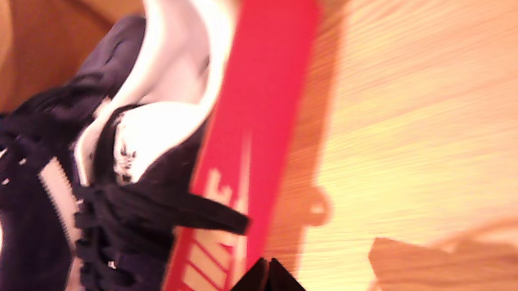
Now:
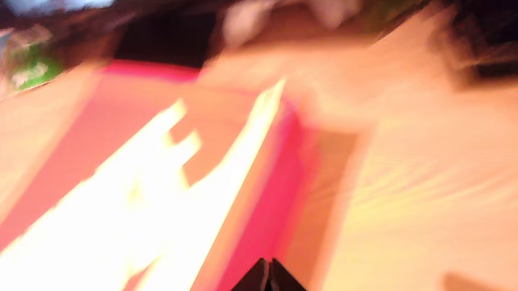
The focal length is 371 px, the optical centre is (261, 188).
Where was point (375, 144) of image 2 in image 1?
out of view
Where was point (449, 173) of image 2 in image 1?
out of view
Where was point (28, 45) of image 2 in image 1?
out of view
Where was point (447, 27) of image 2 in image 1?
out of view
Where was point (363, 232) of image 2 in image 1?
[389, 74]
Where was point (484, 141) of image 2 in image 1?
out of view
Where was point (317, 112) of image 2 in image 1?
out of view
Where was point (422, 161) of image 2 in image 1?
out of view
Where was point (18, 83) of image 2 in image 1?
out of view
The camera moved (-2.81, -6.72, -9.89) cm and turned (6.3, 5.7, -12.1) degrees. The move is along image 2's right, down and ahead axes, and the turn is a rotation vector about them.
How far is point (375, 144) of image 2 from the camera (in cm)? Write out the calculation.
Match in image 1: out of view, so can't triangulate
Depth ≈ 37.3 cm
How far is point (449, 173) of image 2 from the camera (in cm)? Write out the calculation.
Match in image 1: out of view, so can't triangulate
Depth ≈ 33.3 cm
